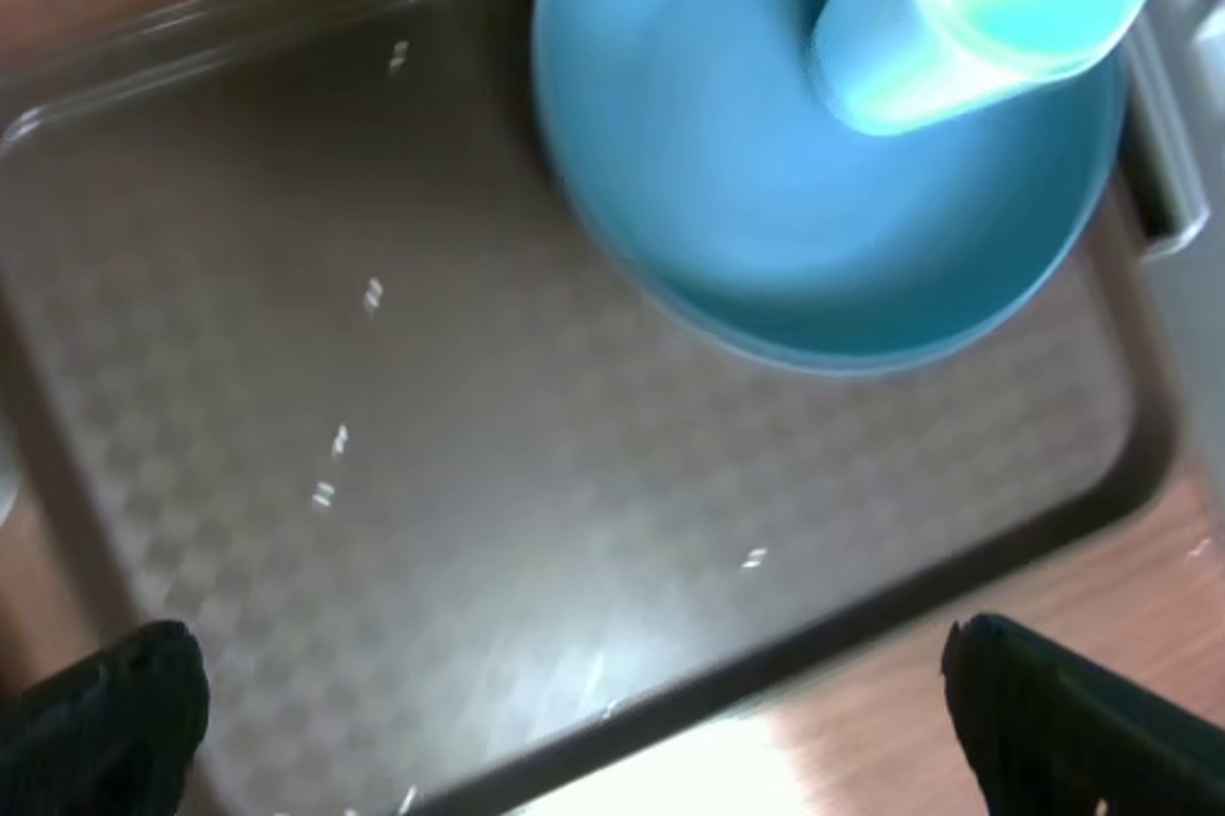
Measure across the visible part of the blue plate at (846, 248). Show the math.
Real size ≈ 19.1 cm
Edges: (532, 37), (1062, 259)
Size in pixels = √((1062 - 532)² + (259 - 37)²) = 575 px
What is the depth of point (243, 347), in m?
0.274
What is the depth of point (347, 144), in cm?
27.9
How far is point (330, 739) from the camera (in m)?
0.278
